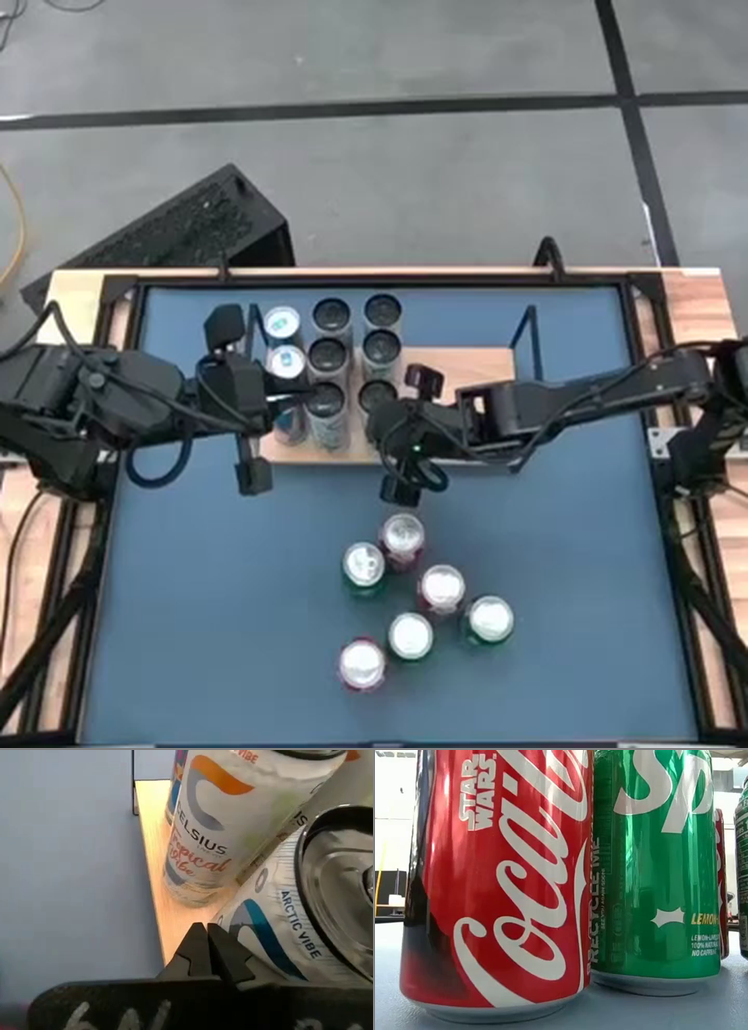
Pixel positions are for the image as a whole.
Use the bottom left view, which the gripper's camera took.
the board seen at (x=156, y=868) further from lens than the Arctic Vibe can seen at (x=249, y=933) Yes
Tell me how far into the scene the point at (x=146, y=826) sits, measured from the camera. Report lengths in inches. About 9.4 in
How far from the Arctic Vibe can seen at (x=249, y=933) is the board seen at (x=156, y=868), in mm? About 145 mm
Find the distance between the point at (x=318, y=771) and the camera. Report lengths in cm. About 8.6 cm
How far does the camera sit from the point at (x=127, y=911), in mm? About 247 mm
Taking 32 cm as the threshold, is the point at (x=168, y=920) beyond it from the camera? No
